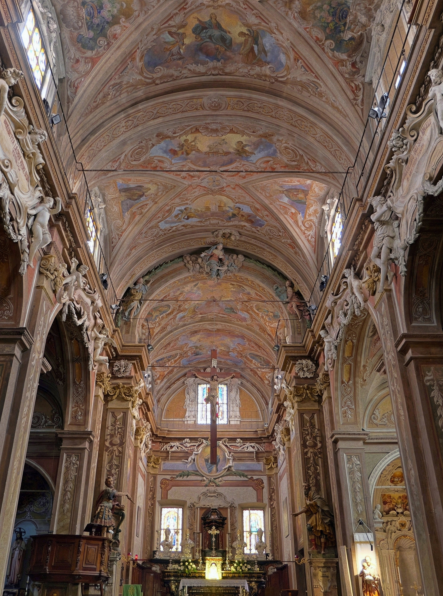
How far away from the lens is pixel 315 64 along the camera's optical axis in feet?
41.0

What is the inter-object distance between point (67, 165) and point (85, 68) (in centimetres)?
218

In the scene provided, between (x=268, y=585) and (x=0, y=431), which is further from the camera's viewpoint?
(x=268, y=585)

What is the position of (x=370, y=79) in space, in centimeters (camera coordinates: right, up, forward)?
(320, 468, 1217)

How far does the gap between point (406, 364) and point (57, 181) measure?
7.34 meters

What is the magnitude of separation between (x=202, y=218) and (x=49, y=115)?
867 centimetres

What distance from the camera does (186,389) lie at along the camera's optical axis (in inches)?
1253

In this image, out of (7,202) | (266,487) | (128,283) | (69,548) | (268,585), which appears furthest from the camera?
(266,487)

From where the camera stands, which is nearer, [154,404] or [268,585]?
[268,585]

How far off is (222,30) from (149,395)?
16316mm

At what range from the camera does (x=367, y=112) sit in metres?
12.4

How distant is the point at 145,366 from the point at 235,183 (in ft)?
24.6

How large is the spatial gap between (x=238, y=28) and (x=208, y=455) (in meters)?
21.8

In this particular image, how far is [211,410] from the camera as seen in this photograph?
2326 centimetres

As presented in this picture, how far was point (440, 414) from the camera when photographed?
9255 millimetres

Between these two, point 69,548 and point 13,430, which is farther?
point 69,548

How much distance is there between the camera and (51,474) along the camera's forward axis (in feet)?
50.5

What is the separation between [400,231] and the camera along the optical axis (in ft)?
32.6

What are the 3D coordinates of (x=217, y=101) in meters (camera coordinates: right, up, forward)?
(-0.10, 4.98, 14.35)

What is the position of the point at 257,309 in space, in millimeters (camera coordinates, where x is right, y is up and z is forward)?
(1506, -463, 24290)

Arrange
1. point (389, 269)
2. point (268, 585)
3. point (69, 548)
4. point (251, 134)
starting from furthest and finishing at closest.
point (268, 585) → point (251, 134) → point (69, 548) → point (389, 269)

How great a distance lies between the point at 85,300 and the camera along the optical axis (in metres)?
14.1

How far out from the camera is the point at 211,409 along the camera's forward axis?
23308 millimetres
